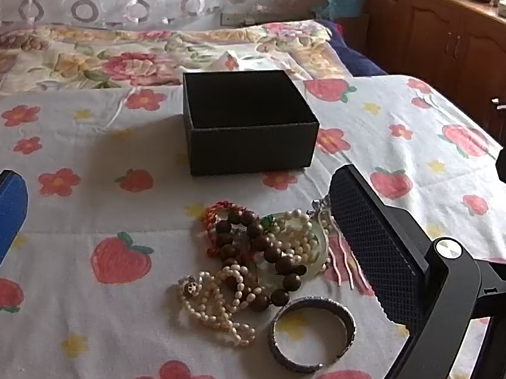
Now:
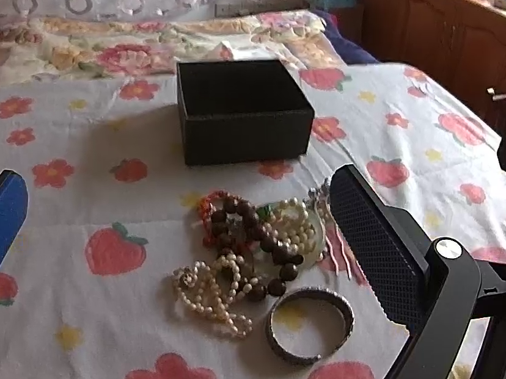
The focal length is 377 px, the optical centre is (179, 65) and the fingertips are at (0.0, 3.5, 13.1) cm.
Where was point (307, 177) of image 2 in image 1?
[311, 188]
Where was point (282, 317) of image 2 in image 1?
[285, 326]
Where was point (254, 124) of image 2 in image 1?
[259, 136]
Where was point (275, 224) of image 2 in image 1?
[279, 234]
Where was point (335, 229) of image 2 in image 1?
[338, 239]
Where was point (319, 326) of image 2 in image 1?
[321, 335]
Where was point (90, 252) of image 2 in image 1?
[95, 261]
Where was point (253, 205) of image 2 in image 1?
[257, 216]
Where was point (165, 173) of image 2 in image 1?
[170, 183]
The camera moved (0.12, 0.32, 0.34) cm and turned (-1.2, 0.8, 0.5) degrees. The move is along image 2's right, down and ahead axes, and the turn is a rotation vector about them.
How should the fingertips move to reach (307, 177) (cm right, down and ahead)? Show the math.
Same point in image 1: (311, 188)
Lens distortion: too large to triangulate
Estimated depth ≈ 33.8 cm
Right of the camera ≈ 12.4 cm
Down from the camera ≈ 10.8 cm
From the fingertips = (right, down, depth) - fingertips = (12.4, 10.8, 33.8) - (0.0, 3.5, 13.1) = (12.4, 7.3, 20.7) cm
Between the fingers? no
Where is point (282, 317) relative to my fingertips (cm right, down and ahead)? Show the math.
Same point in image 1: (285, 326)
Lens distortion: too large to triangulate
Estimated depth ≈ 20.7 cm
Right of the camera ≈ 7.0 cm
Down from the camera ≈ 17.1 cm
From the fingertips = (right, down, depth) - fingertips = (7.0, 17.1, 20.7) - (0.0, 3.5, 13.1) = (7.0, 13.6, 7.6) cm
Between the fingers? no
